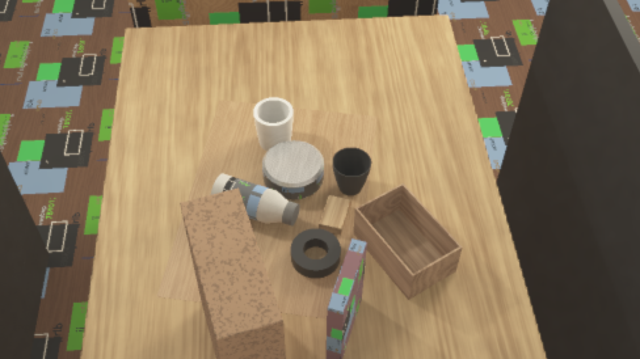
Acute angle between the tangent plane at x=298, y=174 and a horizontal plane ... 1 deg
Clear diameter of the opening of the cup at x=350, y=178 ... 5.0 cm
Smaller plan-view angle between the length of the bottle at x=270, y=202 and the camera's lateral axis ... 22 deg
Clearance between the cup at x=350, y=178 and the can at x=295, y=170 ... 1.5 cm
